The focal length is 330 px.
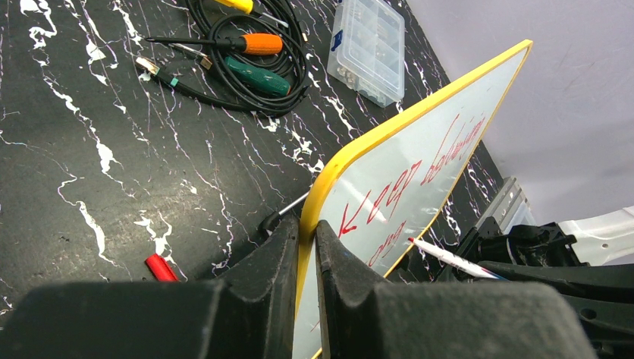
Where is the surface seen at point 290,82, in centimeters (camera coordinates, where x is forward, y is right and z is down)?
(45.7, -3.8, -13.5)

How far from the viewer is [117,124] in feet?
1.012

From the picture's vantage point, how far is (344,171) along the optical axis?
13.2 cm

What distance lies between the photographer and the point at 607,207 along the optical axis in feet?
2.266

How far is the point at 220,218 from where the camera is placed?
34.1 centimetres

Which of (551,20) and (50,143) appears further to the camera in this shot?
(551,20)

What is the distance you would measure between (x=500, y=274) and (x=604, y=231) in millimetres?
298

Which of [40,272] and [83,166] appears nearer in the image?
[40,272]

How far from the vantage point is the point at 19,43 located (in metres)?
0.280

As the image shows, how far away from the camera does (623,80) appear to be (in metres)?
0.601

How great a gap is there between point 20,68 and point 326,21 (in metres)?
0.425

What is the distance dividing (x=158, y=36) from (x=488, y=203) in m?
0.669

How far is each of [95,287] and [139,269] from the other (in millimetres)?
292

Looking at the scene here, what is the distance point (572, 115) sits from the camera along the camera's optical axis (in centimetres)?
66.8

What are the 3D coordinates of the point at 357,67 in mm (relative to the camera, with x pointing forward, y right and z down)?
(500, 61, -170)

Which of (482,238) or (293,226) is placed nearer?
(293,226)

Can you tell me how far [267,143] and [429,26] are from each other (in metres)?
0.587

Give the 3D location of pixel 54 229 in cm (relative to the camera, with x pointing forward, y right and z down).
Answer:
(25.6, -21.1, 4.0)

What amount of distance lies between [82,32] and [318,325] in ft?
1.150

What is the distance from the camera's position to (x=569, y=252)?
0.481 metres

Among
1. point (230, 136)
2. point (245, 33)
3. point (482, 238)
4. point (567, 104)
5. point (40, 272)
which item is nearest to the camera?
point (40, 272)

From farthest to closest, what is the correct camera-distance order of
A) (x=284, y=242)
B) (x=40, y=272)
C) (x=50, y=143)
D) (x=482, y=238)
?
(x=482, y=238) > (x=50, y=143) > (x=40, y=272) > (x=284, y=242)

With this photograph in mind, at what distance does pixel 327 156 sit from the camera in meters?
0.460
